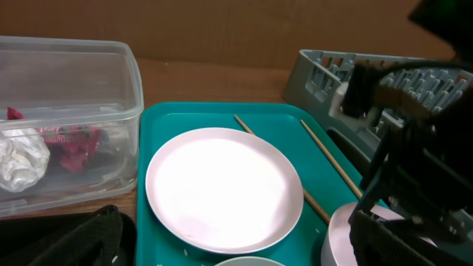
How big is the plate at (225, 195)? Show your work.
Actual span ≈ 17.9 cm
Edges: (148, 165), (299, 216)
Apparent span = √((299 - 148)² + (216 - 165)²) = 159 px
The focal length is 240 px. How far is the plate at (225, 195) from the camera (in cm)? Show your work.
Distance = focal length · actual span / apparent span = 240 · 17.9 / 159 = 27.0 cm
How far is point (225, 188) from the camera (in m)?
0.293
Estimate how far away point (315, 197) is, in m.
0.314
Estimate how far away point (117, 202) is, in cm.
25.8
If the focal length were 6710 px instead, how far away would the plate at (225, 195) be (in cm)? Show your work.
Distance = focal length · actual span / apparent span = 6710 · 17.9 / 159 = 755.4 cm
